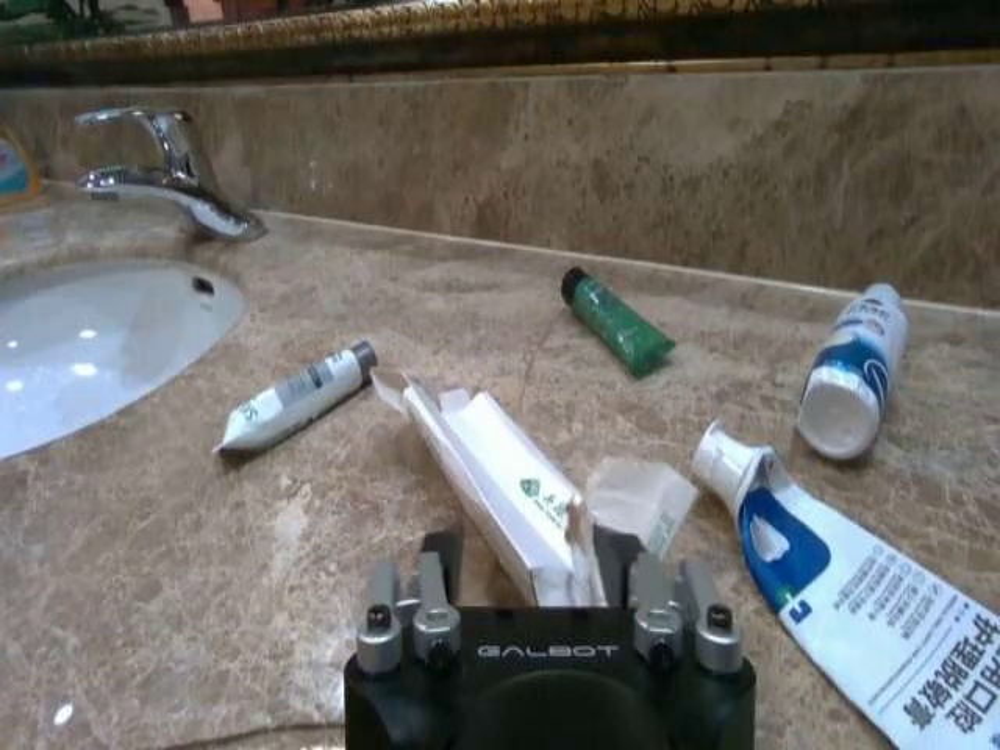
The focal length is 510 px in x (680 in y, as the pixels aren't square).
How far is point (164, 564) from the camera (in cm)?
26.5
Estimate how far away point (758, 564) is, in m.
0.225
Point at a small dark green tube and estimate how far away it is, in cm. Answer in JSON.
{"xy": [622, 328], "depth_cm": 36.3}
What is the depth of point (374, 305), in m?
0.467
